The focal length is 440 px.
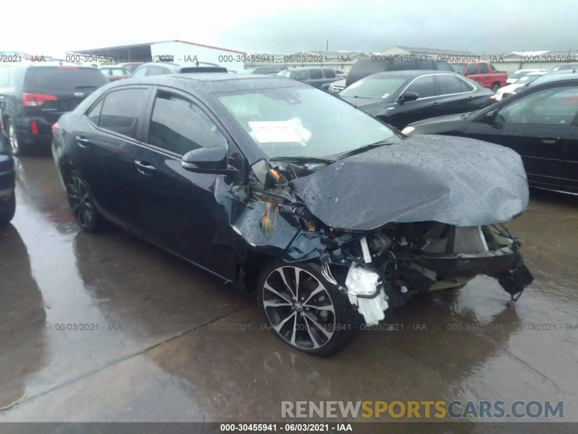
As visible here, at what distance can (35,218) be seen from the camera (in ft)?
17.0

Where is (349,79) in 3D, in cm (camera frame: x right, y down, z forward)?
(171, -391, 1243)

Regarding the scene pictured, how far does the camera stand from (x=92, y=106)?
4.31 meters

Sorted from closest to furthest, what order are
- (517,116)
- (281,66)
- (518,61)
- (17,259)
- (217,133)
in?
(217,133) → (17,259) → (517,116) → (281,66) → (518,61)

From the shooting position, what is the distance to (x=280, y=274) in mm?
2742

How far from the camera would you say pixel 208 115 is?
3.04m

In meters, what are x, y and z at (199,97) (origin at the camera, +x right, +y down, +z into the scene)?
(-0.64, -0.85, 3.13)

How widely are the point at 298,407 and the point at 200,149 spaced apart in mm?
1654

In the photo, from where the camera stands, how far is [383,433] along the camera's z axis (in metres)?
2.25

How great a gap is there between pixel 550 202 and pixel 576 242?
129 centimetres

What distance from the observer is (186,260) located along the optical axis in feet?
11.2

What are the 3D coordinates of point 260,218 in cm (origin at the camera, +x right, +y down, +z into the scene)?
(-17, 1, 262)

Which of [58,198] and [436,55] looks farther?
[436,55]

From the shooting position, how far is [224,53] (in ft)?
105

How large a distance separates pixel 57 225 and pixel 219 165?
3126 millimetres

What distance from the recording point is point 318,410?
2396 mm

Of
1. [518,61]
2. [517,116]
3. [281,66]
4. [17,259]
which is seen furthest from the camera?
[518,61]

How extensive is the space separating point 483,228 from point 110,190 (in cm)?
310

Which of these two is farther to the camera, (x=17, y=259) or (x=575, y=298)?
(x=17, y=259)

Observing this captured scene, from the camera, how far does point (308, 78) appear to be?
655 inches

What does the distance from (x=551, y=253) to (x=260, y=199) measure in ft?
9.58

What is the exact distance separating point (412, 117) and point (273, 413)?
22.4 feet

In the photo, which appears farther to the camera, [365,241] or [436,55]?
[436,55]
